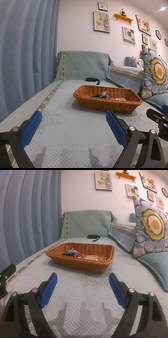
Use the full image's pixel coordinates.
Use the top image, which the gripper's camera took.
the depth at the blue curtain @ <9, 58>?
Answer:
12.3 in
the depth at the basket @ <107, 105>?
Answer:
12.0 in
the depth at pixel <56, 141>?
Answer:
6.4 in
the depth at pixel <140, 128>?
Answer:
8.1 in
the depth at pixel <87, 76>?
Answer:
48.0 in
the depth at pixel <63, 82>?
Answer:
38.9 in
